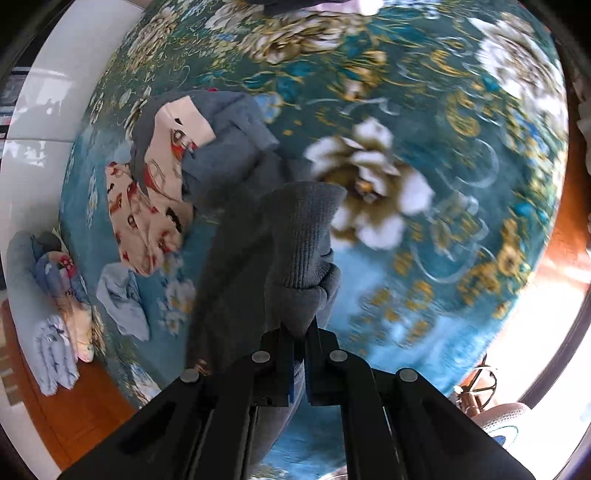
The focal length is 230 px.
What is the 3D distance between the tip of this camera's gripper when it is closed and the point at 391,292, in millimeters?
174

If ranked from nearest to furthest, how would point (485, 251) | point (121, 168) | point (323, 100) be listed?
point (485, 251)
point (323, 100)
point (121, 168)

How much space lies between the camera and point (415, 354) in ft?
0.835

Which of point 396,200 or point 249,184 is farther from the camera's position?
point 249,184

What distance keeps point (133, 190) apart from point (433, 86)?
544 mm

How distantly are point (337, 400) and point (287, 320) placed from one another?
0.044m

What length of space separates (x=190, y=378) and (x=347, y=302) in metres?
0.240

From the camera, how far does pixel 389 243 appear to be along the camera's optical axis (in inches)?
9.86

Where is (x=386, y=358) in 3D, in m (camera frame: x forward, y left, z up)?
(0.270, -0.125, -0.144)

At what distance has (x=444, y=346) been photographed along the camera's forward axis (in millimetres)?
238

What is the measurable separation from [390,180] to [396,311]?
6.31 inches

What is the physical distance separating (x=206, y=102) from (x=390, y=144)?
266mm

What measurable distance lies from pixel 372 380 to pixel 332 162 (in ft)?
0.829

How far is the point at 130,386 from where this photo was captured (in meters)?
0.624

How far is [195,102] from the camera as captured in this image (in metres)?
0.264

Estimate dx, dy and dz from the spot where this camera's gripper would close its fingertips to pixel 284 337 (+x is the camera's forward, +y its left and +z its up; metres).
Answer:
(-0.035, 0.006, 0.000)

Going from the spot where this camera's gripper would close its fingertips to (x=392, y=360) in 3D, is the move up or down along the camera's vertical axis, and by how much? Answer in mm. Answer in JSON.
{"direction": "down", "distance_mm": 110}

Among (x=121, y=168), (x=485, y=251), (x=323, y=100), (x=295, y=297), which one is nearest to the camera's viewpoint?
(x=295, y=297)

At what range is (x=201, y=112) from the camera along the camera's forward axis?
10.56 inches

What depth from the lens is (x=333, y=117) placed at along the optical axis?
25.1cm

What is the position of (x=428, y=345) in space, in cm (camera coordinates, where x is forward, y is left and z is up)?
(24.7, -17.8, -12.2)

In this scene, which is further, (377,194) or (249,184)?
(249,184)

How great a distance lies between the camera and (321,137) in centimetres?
26.2

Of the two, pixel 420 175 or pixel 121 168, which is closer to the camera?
pixel 420 175

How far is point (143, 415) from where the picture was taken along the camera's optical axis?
0.044m

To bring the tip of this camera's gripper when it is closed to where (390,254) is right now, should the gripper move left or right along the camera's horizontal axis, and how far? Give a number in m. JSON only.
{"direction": "right", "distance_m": 0.111}

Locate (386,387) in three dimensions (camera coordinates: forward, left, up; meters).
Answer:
(0.065, -0.032, -0.047)
